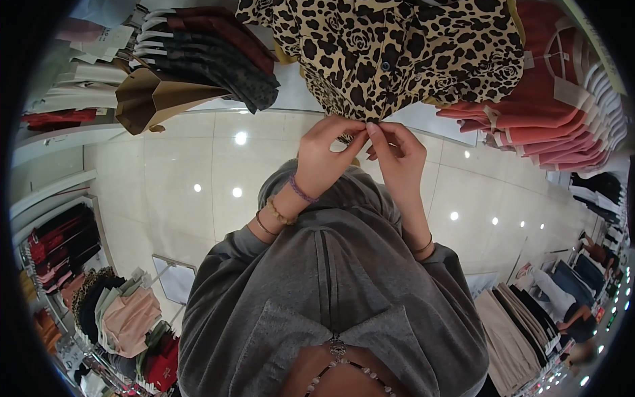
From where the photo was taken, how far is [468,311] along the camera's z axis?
0.192 m

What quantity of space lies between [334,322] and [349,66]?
296 millimetres

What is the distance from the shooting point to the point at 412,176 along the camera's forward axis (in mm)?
237

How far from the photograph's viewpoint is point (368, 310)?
0.177m

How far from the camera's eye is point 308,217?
335 millimetres

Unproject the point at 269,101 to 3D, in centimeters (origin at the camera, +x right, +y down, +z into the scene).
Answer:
(-23.7, -46.7, 90.8)

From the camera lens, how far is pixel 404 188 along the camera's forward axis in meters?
0.249

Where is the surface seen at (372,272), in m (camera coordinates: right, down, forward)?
(0.060, 0.080, 0.210)

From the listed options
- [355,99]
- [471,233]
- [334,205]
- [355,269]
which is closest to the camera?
[355,269]

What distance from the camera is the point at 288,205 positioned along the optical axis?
11.58 inches

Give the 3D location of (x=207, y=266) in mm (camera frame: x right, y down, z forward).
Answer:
(-177, 107, 283)

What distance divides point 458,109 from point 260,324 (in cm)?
76.1

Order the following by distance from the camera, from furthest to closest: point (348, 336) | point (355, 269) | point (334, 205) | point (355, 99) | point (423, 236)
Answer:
1. point (334, 205)
2. point (423, 236)
3. point (355, 99)
4. point (355, 269)
5. point (348, 336)

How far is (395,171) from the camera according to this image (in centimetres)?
24.2

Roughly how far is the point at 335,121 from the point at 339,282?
18.5 centimetres

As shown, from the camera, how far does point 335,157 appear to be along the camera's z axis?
0.847ft

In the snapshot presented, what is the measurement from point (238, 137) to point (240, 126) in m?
0.091

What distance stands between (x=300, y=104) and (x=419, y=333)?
1.306m

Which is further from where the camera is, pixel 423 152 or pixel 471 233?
pixel 471 233

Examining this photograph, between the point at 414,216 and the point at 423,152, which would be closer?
the point at 423,152

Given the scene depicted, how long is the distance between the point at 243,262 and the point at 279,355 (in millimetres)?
185

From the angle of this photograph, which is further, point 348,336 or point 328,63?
point 328,63

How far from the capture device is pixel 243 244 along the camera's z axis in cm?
32.0
